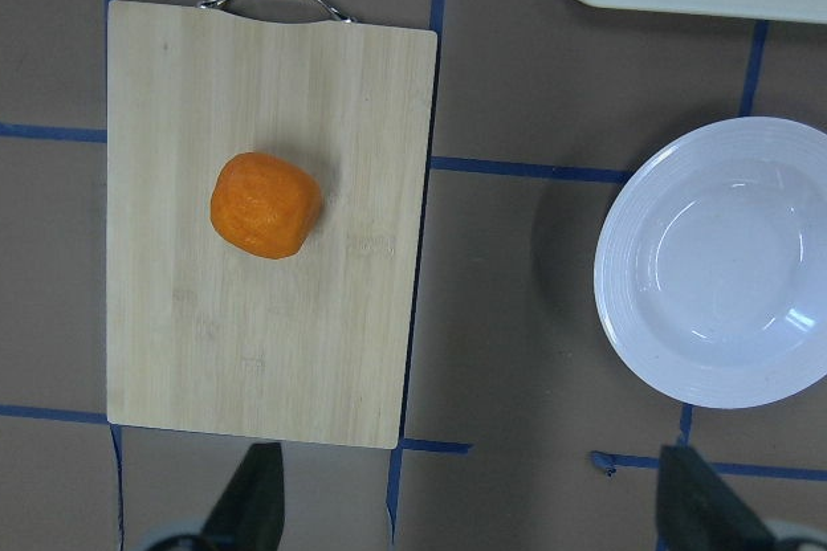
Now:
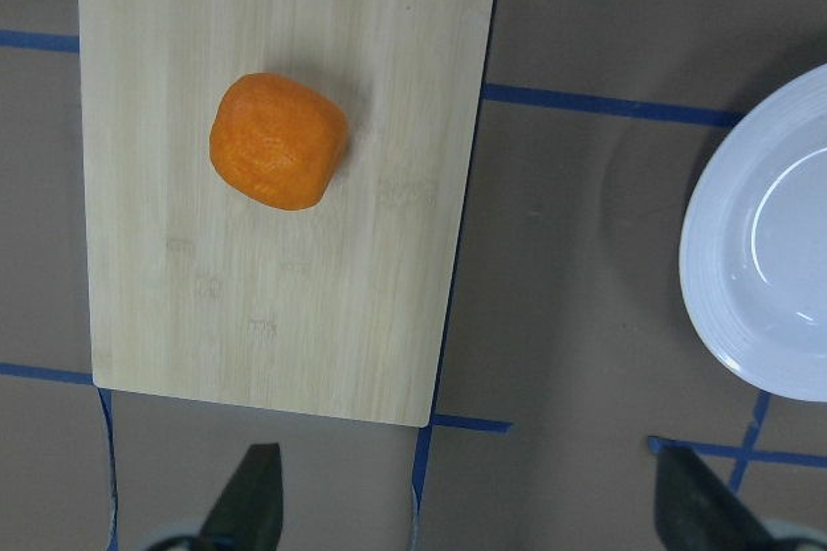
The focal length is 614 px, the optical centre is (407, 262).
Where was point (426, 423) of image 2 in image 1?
[395, 444]
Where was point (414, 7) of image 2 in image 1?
[370, 99]
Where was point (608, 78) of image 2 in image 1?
[528, 149]
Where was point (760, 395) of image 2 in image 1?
[683, 408]
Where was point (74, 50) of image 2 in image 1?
[102, 141]
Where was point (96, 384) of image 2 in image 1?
[109, 421]
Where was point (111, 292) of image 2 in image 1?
[125, 337]
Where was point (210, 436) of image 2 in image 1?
[207, 466]
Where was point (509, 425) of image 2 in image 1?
[470, 447]
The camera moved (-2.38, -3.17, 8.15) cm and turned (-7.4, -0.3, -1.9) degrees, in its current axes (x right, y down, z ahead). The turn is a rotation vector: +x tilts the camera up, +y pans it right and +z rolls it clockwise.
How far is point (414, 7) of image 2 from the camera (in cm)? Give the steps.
Same point in image 1: (370, 99)
Lens distortion: small
Without the rotation = (370, 99) rotated by (7.4, 0.3, 1.9) degrees = (379, 10)
Parallax in x = 379 − 414 = -35 px
Pixels from centre = 379 − 407 = -28 px
Depth = (focal length × move right − pixels from centre × move ahead) / parallax = (614 × (-2.38) − (-28) × 8.15) / (-35) = (-1461.32 − (-228.2)) / (-35) = -1233.12 / (-35) = 35.2 cm
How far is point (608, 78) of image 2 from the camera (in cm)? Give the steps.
Same point in image 1: (528, 149)
Lens distortion: small
Without the rotation = (528, 149) rotated by (7.4, 0.3, 1.9) degrees = (541, 69)
Parallax in x = 541 − 608 = -67 px
Pixels from centre = 541 − 407 = 134 px
Depth = (focal length × move right − pixels from centre × move ahead) / parallax = (614 × (-2.38) − 134 × 8.15) / (-67) = (-1461.32 − 1092.1) / (-67) = -2553.42 / (-67) = 38.1 cm
